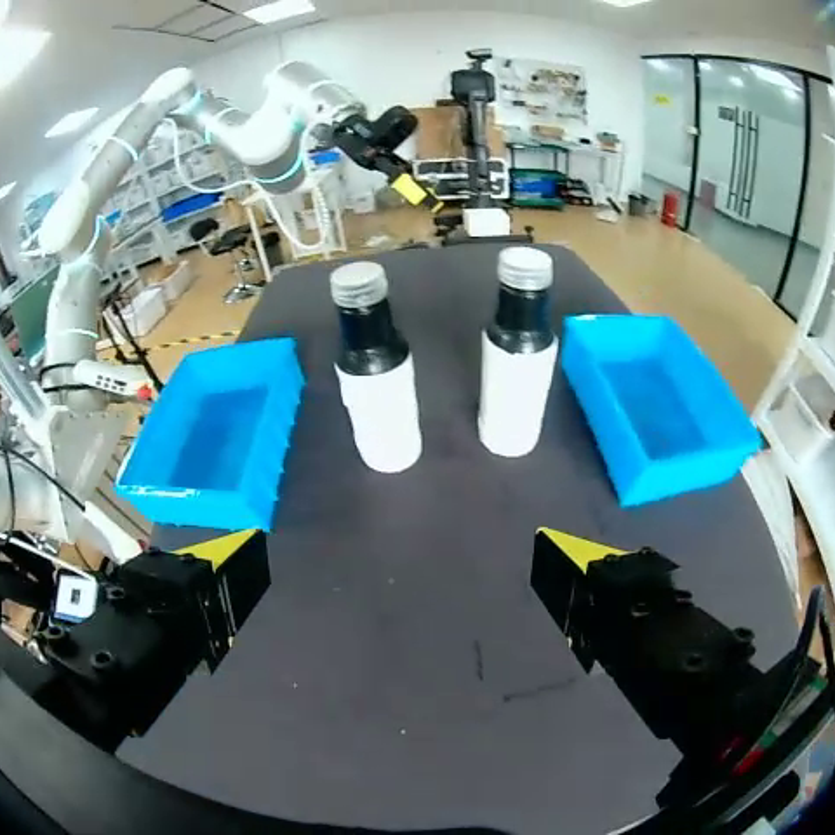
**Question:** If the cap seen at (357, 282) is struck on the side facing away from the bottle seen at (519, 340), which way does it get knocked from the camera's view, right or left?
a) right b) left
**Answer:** a)

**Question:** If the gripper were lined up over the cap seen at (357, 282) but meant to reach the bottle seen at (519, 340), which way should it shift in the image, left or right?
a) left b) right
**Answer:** b)

